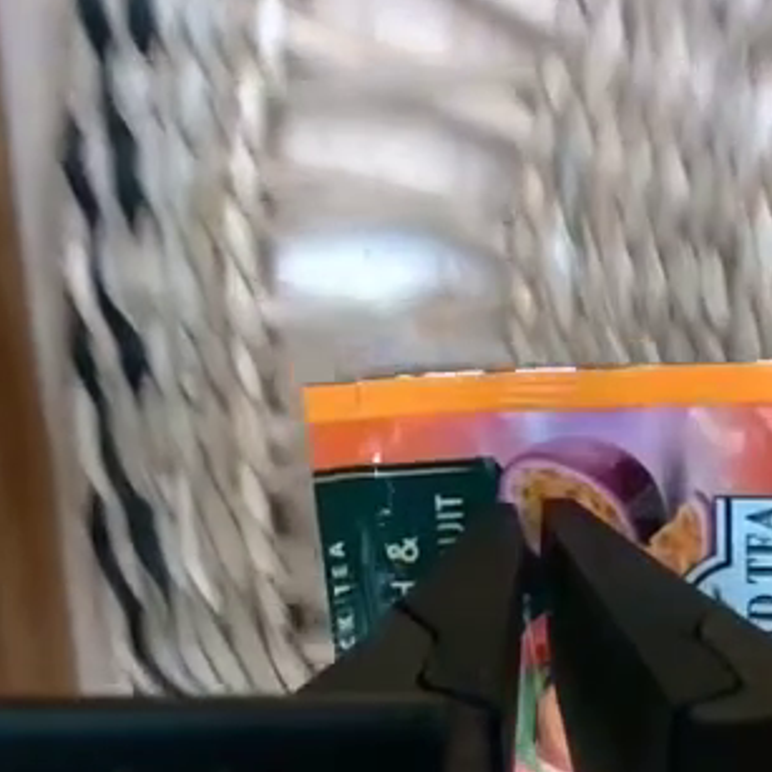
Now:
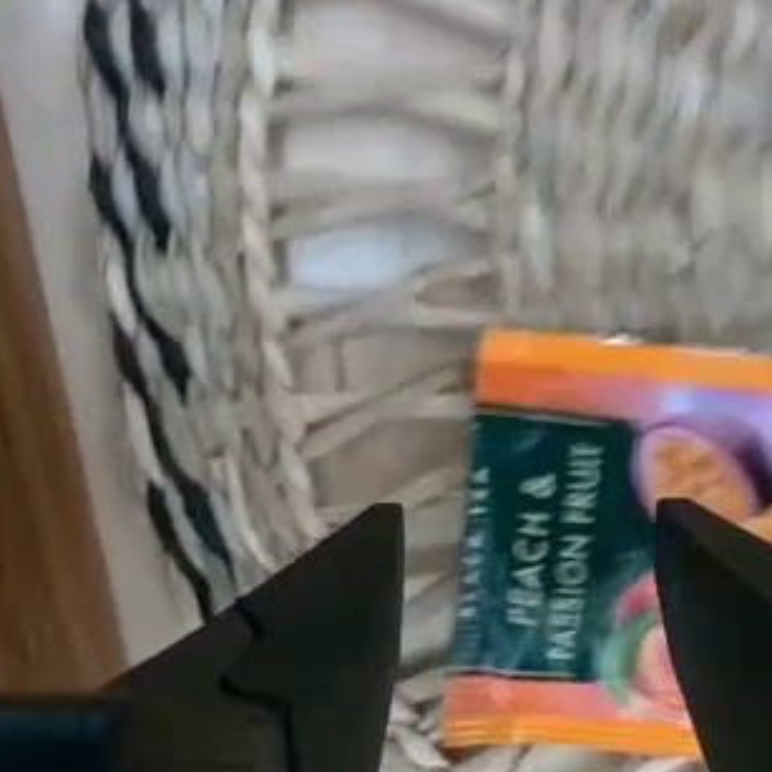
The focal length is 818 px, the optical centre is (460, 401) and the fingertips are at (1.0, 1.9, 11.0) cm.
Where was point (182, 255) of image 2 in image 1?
[154, 239]
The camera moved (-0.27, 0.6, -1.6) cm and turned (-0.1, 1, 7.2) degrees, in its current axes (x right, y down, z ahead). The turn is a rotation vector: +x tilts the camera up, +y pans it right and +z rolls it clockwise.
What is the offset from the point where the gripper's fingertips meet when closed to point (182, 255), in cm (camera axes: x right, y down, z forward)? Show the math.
Same point in image 1: (154, 239)
Lens distortion: small
With the camera's turn undone = (154, 239) rotated by (0.1, -1, -7.2) degrees = (119, 277)
Parallax in x = 119 - 182 = -63 px
Pixels from centre = 119 - 460 = -341 px
Depth = (focal length * move right - pixels from centre * move ahead) / parallax = (818 * (-0.27) - (-341) * (-1.6)) / (-63) = (-220.86 - 545.6) / (-63) = -766.46 / (-63) = 12.2 cm
Right of the camera = (x - centre x) * depth / focal length = (182 - 460) * 12.2 / 818 = -4.1 cm
Down from the camera = (y - centre y) * depth / focal length = (255 - 401) * 12.2 / 818 = -2.2 cm
From the fingertips = (right, down, depth) - fingertips = (-4.1, -2.2, 12.2) - (1.0, 1.9, 11.0) = (-5.1, -4.1, 1.2) cm
Is that point where the fingertips would close? no
